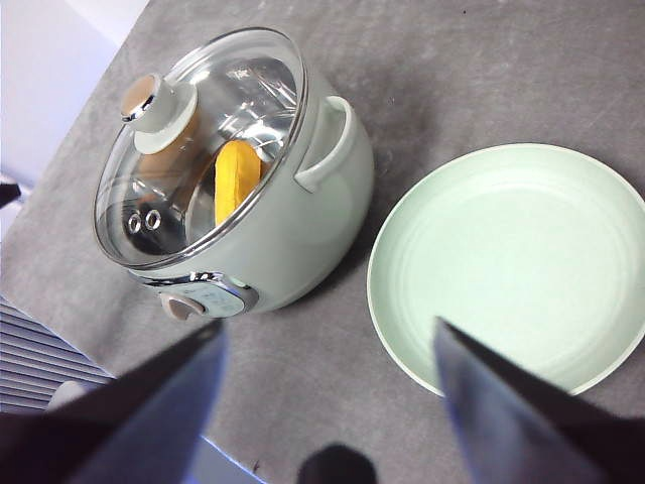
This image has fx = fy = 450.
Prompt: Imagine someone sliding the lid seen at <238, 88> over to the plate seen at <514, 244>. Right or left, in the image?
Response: Right

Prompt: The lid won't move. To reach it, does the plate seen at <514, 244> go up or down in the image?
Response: Up

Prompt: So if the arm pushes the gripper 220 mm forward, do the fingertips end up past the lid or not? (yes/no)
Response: No

